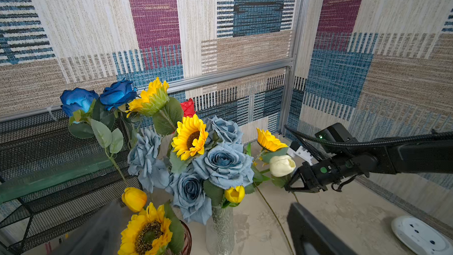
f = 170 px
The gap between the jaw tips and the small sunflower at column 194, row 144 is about 16.8 centimetres.
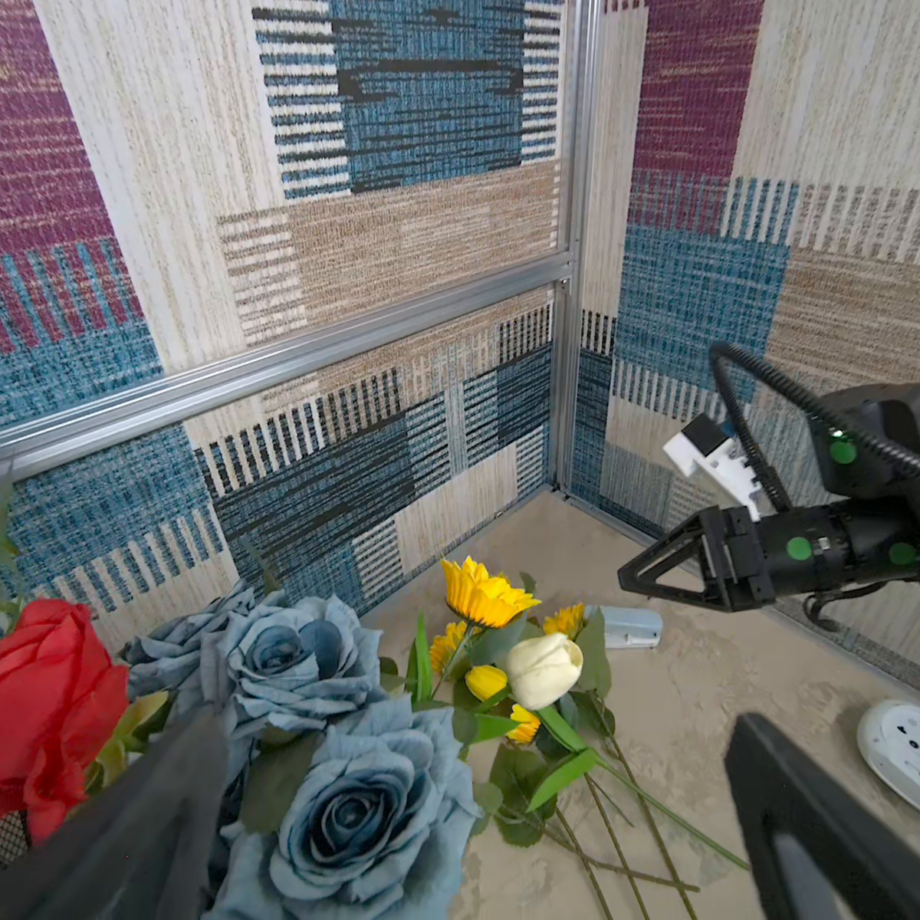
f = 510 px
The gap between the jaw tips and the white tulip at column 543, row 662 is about 20.8 centimetres.
